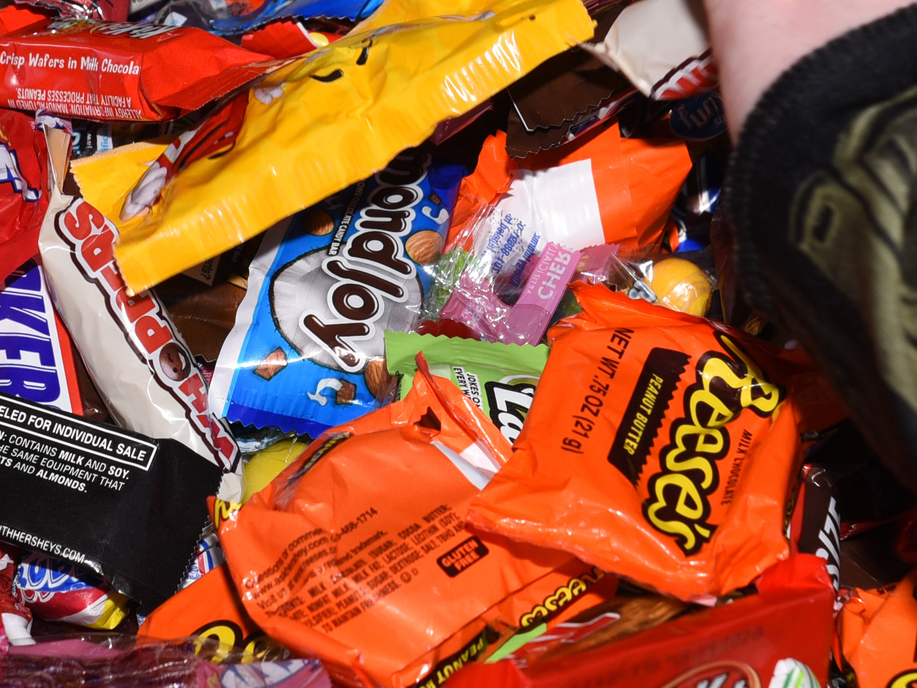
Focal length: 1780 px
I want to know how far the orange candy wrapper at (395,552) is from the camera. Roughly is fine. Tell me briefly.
Around 36 cm.
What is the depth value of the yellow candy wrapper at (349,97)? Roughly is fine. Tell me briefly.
Approximately 38 cm.
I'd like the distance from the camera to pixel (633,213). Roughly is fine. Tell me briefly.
Close to 41 cm.
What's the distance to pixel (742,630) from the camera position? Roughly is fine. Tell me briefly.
35 cm from the camera.
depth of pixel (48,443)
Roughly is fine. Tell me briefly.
Close to 38 cm.
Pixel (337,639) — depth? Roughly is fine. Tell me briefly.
Roughly 36 cm from the viewpoint.
